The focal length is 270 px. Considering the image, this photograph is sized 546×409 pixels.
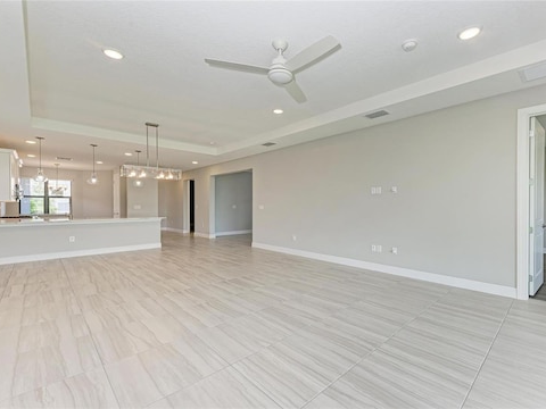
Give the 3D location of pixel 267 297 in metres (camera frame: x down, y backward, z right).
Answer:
(1.24, -3.69, -0.04)

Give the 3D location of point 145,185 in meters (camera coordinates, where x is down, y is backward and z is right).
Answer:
(-0.72, -11.09, -4.79)

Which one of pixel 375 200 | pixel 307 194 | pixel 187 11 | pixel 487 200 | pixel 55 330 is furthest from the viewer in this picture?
pixel 307 194

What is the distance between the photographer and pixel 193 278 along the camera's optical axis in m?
4.66

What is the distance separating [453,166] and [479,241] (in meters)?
1.14

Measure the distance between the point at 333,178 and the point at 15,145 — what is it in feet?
24.8

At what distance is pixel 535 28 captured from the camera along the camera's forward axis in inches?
90.8

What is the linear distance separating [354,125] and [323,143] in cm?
108

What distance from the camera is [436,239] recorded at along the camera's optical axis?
404cm

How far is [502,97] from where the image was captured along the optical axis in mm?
3338

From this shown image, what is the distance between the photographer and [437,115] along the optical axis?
399cm

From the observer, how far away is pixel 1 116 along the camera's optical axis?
16.3 feet

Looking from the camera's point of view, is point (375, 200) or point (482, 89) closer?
point (482, 89)

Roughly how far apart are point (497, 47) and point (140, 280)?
568 cm

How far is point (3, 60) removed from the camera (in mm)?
3098

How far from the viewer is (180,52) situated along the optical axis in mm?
3049

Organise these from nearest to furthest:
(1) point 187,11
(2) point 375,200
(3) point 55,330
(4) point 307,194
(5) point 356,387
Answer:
(5) point 356,387
(1) point 187,11
(3) point 55,330
(2) point 375,200
(4) point 307,194

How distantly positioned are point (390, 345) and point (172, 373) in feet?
5.82

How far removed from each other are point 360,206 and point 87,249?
648 centimetres

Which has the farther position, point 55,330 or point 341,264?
point 341,264

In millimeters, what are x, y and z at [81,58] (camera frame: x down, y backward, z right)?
(-1609, -3267, -2074)

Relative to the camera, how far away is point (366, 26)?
244 centimetres

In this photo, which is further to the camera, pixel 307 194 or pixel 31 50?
pixel 307 194
